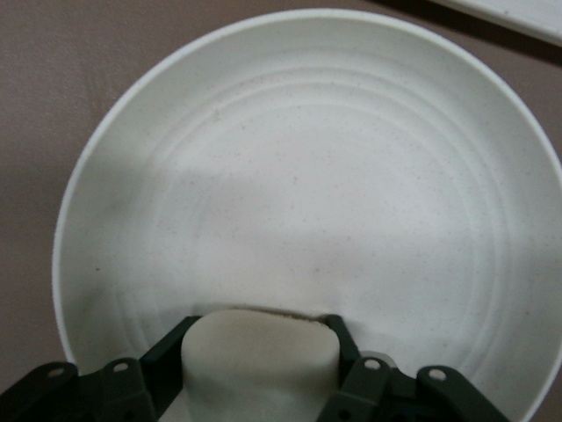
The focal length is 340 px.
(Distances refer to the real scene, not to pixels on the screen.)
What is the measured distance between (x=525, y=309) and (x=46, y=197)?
20.6cm

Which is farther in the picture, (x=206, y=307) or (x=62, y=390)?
(x=206, y=307)

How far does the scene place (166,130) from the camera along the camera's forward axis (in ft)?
0.436

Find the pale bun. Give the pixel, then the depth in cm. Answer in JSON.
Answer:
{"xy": [259, 356], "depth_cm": 11.8}

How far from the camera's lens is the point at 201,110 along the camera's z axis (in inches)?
5.29

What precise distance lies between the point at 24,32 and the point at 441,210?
185 millimetres

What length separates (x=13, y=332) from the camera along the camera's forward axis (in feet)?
0.476

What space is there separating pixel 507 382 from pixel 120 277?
0.168 m

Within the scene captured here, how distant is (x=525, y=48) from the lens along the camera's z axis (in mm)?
143

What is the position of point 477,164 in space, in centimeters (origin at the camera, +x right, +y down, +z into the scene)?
(8.1, -2.1, 14.1)

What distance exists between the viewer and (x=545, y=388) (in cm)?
13.4

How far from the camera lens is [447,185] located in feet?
0.477

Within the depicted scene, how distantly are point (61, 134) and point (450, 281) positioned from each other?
17.6 centimetres

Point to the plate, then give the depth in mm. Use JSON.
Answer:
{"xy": [307, 176], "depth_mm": 142}

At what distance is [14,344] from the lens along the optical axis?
0.478 feet

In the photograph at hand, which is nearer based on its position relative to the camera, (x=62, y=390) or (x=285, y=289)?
(x=62, y=390)

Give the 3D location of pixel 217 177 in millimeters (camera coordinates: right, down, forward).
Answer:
(-27, -15, 138)

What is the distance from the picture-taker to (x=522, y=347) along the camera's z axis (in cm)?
14.1

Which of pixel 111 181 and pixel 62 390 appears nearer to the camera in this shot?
pixel 62 390
